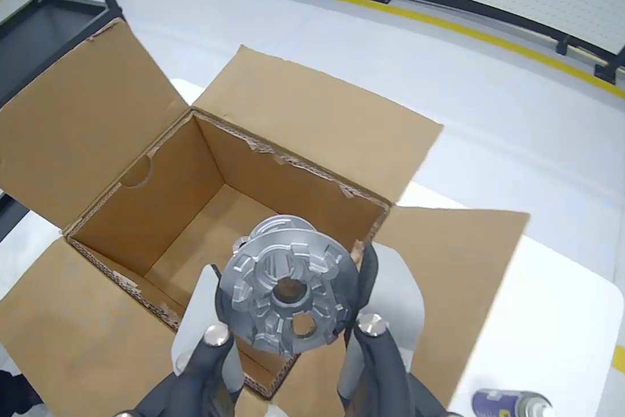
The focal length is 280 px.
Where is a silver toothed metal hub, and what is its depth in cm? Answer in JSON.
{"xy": [287, 292], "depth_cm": 10.8}
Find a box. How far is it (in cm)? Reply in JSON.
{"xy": [133, 203], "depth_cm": 36.6}
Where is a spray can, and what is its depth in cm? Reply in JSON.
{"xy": [511, 412], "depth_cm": 29.2}
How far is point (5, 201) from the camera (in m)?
0.857
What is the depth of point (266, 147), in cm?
34.7
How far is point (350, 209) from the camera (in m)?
0.347
